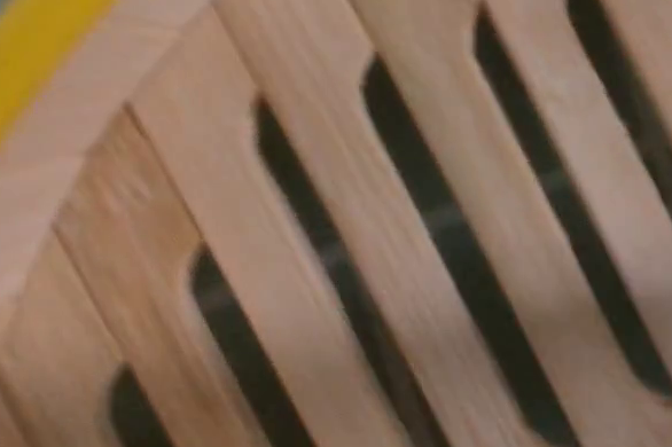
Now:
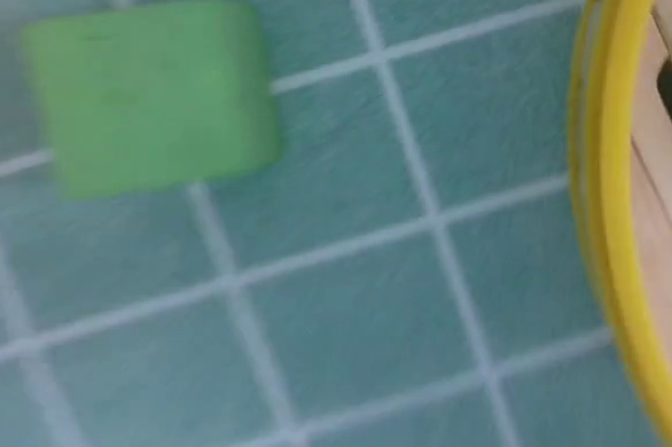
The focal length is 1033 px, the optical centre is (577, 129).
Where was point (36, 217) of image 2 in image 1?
out of view
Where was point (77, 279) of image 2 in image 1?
out of view
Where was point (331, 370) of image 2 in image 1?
out of view
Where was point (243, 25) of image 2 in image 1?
out of view
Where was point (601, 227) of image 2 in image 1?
out of view
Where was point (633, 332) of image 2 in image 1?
out of view
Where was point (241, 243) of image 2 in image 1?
out of view
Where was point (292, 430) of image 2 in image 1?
out of view
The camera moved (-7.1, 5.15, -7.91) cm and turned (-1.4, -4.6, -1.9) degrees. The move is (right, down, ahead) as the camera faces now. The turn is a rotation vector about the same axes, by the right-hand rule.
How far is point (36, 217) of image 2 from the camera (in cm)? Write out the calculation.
Same point in image 1: out of view, so can't triangulate
Estimated depth ≈ 23.5 cm
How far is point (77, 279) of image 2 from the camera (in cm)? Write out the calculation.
Same point in image 1: out of view, so can't triangulate
Estimated depth ≈ 23.8 cm
